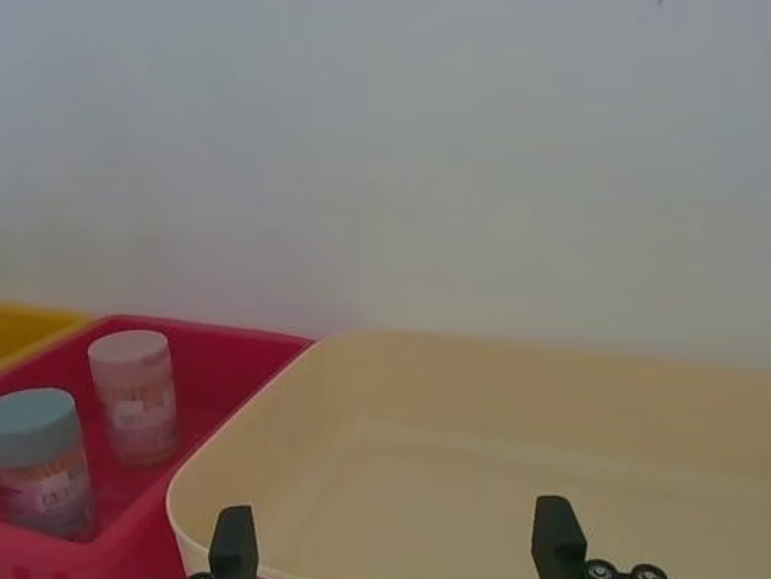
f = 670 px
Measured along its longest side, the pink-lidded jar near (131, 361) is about nine centimetres.
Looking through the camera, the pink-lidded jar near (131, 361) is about forty-one centimetres away.
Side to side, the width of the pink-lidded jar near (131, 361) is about four centimetres.
